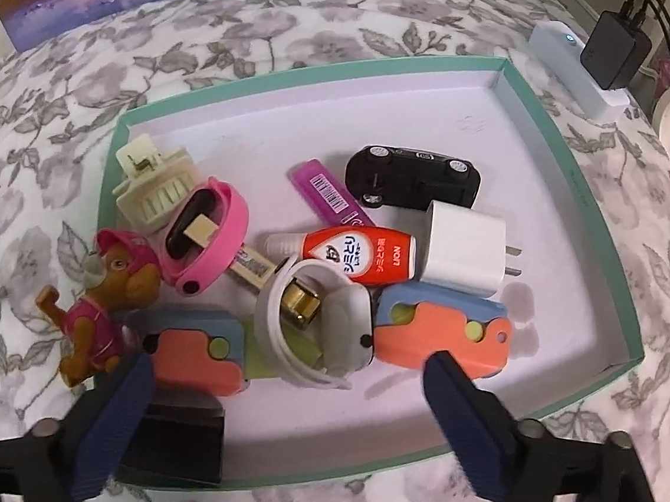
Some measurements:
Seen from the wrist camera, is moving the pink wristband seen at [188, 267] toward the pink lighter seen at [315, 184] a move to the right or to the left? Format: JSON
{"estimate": "right"}

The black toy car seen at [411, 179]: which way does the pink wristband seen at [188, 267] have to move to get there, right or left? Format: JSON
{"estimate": "right"}

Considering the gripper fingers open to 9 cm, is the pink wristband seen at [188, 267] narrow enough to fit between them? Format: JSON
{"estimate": true}

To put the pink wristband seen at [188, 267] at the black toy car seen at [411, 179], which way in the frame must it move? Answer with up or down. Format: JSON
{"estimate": "up"}

